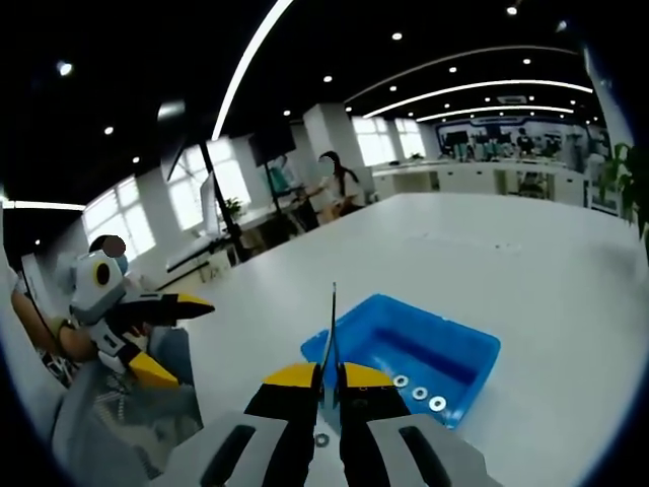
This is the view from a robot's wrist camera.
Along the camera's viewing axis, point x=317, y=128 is three hundred sixty-one centimetres out.
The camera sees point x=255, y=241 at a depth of two hundred eighty-four centimetres.
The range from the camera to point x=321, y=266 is fifty-two centimetres.
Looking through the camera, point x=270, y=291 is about forty-seven centimetres away.
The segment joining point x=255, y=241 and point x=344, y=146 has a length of two hundred fifty-seven centimetres.
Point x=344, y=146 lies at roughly three hundred seventy-seven centimetres from the camera.
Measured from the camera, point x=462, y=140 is three hundred ninety-four centimetres away.
